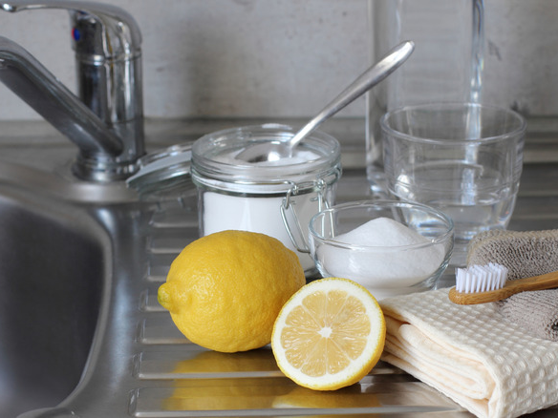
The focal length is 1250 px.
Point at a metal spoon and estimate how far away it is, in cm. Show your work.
Pixel: (331, 108)
Endpoints: (248, 161), (413, 47)
Apparent size = sqrt((413 - 248)**2 + (161 - 47)**2) = 201 px
Actual size ~ 12.5 cm
Distance = focal length * actual size / apparent size = 1250 * 12.5 / 201 = 77.7 cm
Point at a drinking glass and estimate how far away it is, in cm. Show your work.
Pixel: (457, 162)
Endpoints: (388, 113), (512, 204)
Apparent size = sqrt((512 - 388)**2 + (204 - 113)**2) = 154 px
Actual size ~ 10.1 cm
Distance = focal length * actual size / apparent size = 1250 * 10.1 / 154 = 82.0 cm
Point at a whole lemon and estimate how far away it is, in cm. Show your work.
Pixel: (231, 288)
Endpoints: (172, 315), (298, 258)
Apparent size = sqrt((298 - 172)**2 + (315 - 258)**2) = 138 px
Actual size ~ 7.5 cm
Distance = focal length * actual size / apparent size = 1250 * 7.5 / 138 = 67.9 cm
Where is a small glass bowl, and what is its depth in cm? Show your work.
Pixel: (383, 244)
Endpoints: (311, 239), (450, 250)
Apparent size = sqrt((450 - 311)**2 + (250 - 239)**2) = 139 px
Actual size ~ 8.0 cm
Distance = focal length * actual size / apparent size = 1250 * 8.0 / 139 = 71.9 cm
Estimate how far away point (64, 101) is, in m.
0.850
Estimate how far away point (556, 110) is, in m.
1.038
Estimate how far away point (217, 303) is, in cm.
67.1
